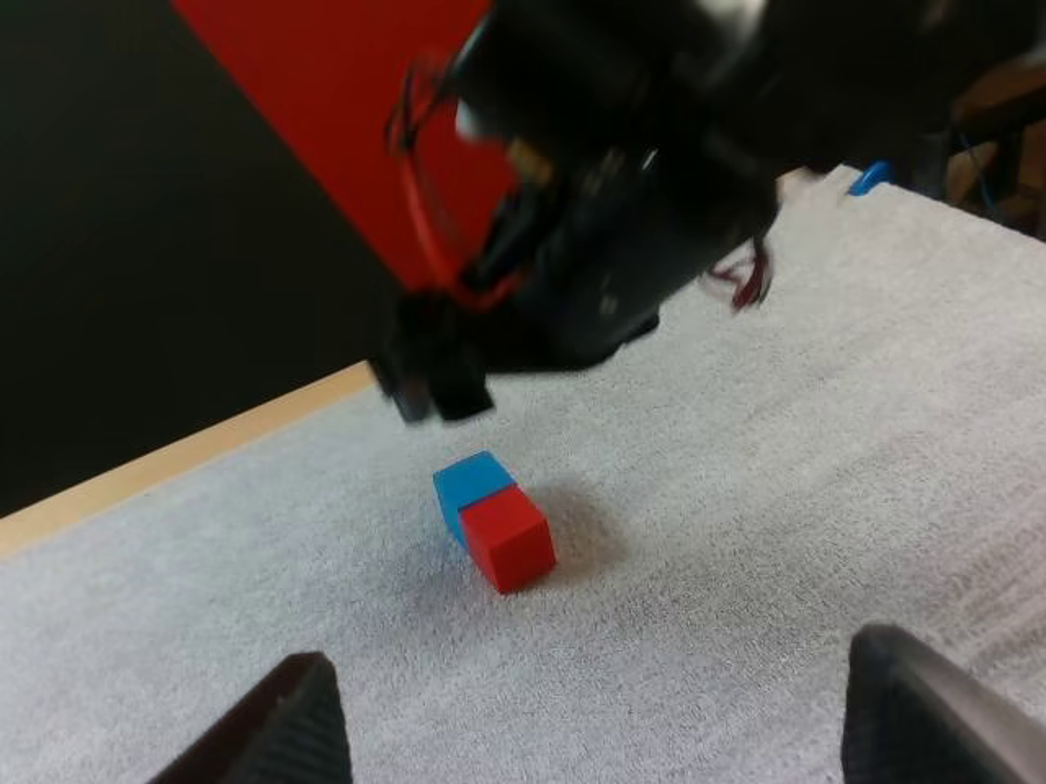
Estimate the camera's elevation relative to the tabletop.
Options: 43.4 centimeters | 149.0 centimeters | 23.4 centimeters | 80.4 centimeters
43.4 centimeters
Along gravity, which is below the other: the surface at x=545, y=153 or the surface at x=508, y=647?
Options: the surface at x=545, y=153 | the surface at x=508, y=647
the surface at x=508, y=647
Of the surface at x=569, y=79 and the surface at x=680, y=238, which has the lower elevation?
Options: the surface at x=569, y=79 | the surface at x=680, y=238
the surface at x=680, y=238
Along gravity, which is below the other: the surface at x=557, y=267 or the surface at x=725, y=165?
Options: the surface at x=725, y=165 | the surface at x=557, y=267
the surface at x=557, y=267
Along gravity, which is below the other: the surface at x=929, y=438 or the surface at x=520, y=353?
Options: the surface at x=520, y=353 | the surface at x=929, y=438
the surface at x=929, y=438
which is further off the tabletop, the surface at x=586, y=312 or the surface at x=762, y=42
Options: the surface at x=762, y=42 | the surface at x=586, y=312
the surface at x=762, y=42
